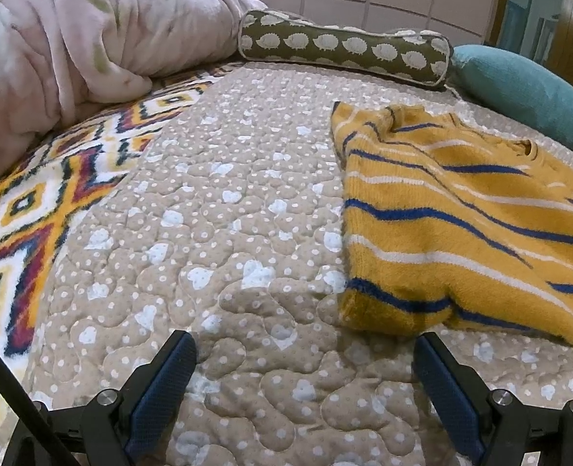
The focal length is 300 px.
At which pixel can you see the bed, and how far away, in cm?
(260, 227), 16.3 cm

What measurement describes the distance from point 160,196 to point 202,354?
0.112 m

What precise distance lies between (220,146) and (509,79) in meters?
0.500

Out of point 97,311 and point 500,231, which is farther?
point 500,231

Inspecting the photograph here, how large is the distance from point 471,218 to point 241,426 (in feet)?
0.449

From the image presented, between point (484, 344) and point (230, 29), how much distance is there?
0.607 metres

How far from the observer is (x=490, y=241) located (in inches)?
4.58

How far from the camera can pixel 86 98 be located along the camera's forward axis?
0.303 meters

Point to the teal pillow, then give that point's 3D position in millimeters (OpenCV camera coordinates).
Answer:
(536, 96), at (447, -261, 356)

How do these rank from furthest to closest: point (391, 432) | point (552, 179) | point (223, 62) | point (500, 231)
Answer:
point (223, 62), point (552, 179), point (500, 231), point (391, 432)

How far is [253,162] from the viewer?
21.4 cm

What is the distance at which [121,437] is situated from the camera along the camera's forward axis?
0.175 feet

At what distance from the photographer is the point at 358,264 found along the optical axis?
11.2 cm

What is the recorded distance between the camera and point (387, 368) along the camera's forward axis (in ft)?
0.348

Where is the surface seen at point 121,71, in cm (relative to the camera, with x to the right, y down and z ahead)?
(-21.5, -21.0, 30.0)

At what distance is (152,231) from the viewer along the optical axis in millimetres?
155

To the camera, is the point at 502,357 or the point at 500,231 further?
the point at 500,231

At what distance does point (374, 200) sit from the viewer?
136 millimetres

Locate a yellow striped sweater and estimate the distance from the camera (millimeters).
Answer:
[478,227], 121 millimeters

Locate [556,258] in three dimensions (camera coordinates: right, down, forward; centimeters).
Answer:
(16.3, 1.2, 12.5)
